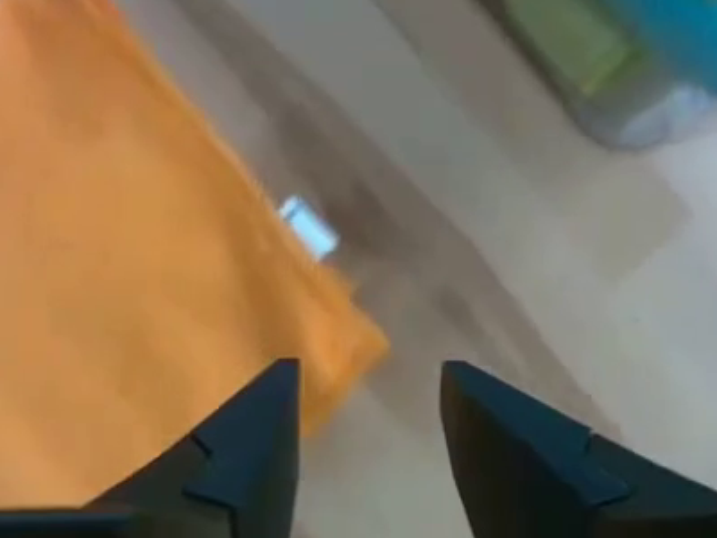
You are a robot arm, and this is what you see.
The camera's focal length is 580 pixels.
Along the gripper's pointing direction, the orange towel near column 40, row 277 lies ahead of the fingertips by 6.6 cm.
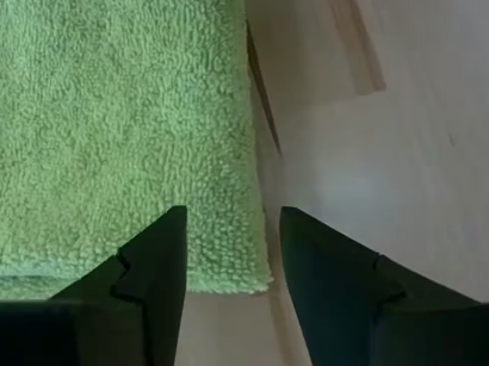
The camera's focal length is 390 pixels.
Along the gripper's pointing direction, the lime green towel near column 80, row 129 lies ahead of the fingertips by 4.5 cm.
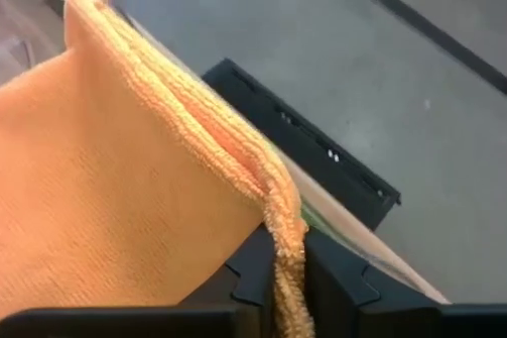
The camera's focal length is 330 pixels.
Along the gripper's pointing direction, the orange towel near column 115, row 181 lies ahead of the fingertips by 4.4 cm.
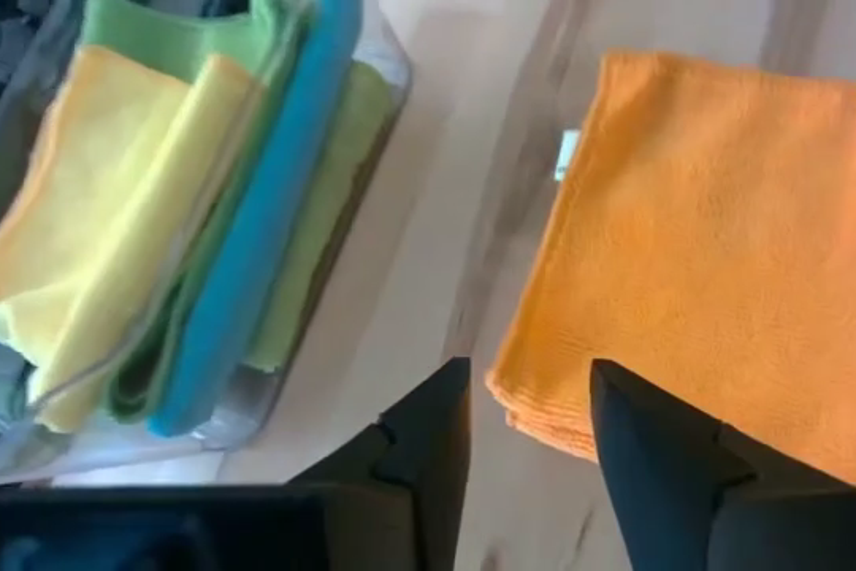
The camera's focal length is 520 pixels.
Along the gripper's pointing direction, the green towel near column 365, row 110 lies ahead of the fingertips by 16.7 cm.
